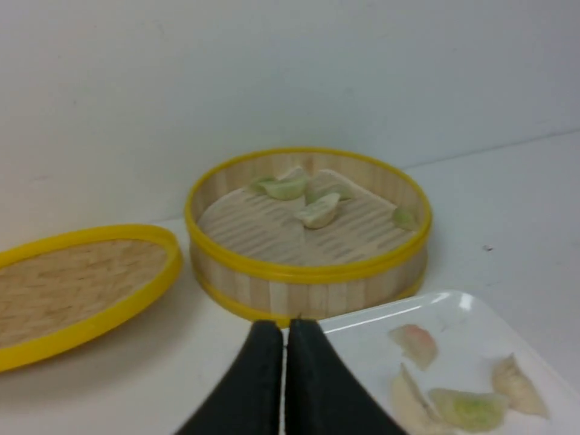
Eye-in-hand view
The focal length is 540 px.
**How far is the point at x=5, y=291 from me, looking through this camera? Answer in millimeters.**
Around 513 mm

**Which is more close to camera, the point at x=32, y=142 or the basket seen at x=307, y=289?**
The basket seen at x=307, y=289

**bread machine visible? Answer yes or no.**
No

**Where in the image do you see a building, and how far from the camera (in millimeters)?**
Not in view

